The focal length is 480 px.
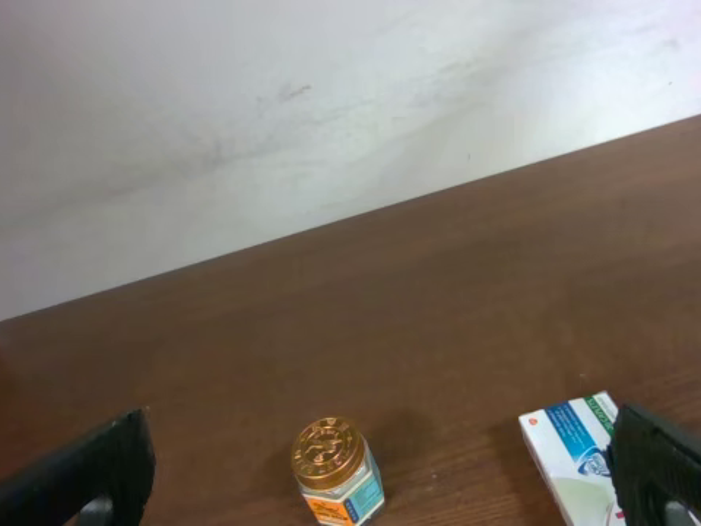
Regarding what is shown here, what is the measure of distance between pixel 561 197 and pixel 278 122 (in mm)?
338

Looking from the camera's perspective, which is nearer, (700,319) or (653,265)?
(700,319)

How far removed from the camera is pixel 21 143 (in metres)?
0.57

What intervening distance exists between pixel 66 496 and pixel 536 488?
0.24 meters

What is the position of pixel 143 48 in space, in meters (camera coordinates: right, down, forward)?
(-0.223, -0.232, 0.529)

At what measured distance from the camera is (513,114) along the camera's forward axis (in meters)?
0.57

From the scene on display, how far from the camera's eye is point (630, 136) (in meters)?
0.59

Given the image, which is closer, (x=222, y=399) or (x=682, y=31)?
(x=222, y=399)

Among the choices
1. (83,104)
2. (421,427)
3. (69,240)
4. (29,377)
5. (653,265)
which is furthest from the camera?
(69,240)

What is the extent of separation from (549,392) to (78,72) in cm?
57.1

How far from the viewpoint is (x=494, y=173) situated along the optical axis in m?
0.61

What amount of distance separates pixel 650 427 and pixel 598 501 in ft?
0.51

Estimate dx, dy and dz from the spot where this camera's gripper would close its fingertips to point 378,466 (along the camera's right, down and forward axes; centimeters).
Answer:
(1.1, 9.1, 19.3)

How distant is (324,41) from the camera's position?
1.740ft

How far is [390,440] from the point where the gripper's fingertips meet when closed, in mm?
222

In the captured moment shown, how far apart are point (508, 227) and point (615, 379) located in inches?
8.97

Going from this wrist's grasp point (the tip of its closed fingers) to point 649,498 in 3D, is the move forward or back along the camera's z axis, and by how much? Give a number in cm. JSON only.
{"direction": "back", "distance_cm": 1.7}

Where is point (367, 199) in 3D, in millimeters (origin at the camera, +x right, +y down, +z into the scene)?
(23, -83, 624)

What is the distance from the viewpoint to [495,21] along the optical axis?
20.63 inches

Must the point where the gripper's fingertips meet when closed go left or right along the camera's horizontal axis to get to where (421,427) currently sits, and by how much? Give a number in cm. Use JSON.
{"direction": "right", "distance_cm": 4.0}

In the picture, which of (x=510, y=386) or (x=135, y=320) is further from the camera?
(x=135, y=320)

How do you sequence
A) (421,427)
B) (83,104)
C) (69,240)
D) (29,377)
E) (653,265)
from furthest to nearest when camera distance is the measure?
(69,240)
(83,104)
(29,377)
(653,265)
(421,427)

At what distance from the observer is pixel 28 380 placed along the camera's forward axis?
0.52m

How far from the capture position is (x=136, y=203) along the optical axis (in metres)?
0.61

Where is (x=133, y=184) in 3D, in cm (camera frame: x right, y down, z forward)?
(-26.6, -9.6, 60.3)

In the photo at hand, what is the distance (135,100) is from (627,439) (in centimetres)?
59.7

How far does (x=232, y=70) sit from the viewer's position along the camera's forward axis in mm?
543
